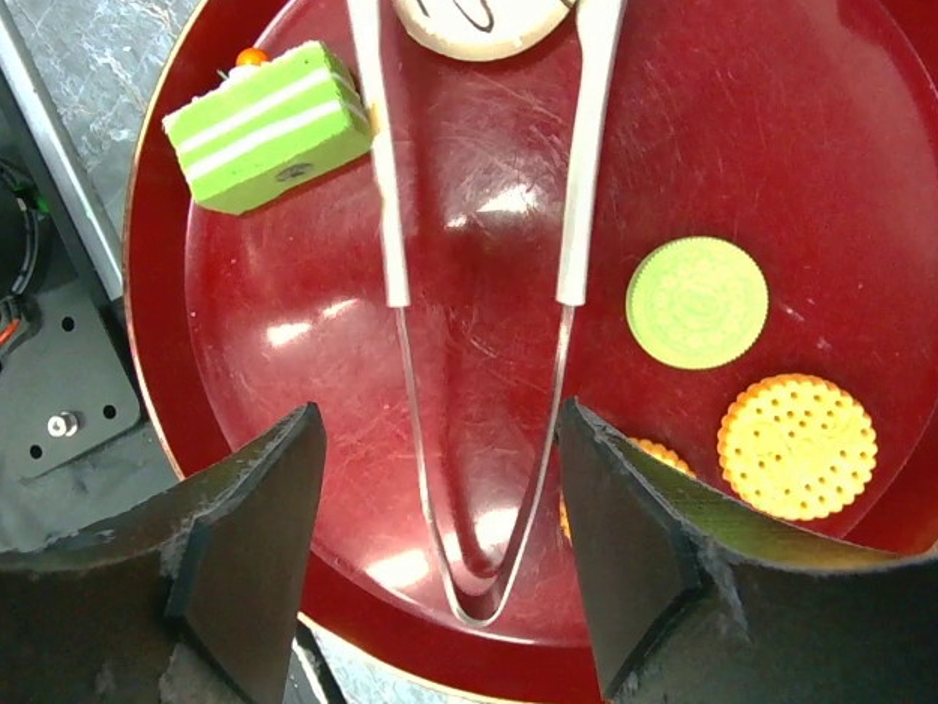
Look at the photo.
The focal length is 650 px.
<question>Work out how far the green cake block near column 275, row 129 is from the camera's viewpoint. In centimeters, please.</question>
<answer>22.1 cm</answer>
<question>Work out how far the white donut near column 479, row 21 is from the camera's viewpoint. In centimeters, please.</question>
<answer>21.2 cm</answer>
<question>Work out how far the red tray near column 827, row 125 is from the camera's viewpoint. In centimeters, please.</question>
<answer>21.4 cm</answer>
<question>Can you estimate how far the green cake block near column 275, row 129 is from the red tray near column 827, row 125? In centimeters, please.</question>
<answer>18.5 cm</answer>
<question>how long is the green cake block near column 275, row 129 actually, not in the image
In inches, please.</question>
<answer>2.6 in</answer>
